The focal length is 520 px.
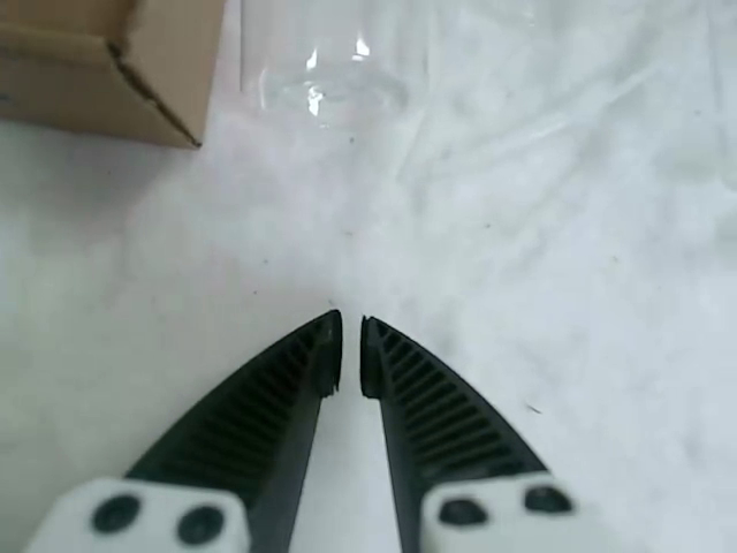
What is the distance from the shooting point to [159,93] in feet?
0.35

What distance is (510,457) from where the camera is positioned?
0.282 feet

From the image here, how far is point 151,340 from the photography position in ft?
0.46

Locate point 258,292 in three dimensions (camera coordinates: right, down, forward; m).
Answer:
(-0.028, 0.006, 0.141)

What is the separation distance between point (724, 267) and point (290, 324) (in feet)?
0.40

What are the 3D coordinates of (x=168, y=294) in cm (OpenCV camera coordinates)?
(-5.2, 0.7, 14.0)

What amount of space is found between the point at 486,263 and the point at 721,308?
0.07 metres

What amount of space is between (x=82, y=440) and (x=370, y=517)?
0.08 metres

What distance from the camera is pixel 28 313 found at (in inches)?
5.47

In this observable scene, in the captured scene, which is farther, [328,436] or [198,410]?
[328,436]

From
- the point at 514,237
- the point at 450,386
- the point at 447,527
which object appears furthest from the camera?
the point at 514,237

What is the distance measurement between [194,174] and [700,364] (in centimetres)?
14.8

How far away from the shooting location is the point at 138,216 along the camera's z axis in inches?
5.58

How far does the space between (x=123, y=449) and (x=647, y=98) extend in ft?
0.56

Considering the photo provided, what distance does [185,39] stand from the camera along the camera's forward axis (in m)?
0.12

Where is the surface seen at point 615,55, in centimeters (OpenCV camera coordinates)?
(6.9, -5.8, 14.4)

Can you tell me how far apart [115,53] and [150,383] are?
0.08 meters

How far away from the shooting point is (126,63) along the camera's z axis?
9.2 centimetres

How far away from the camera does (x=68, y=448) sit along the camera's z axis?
13.7 centimetres

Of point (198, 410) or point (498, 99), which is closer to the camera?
point (198, 410)

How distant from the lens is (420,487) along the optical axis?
0.265 ft

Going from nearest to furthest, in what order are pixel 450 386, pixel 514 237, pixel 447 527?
pixel 447 527 → pixel 450 386 → pixel 514 237

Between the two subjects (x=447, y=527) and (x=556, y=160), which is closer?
(x=447, y=527)
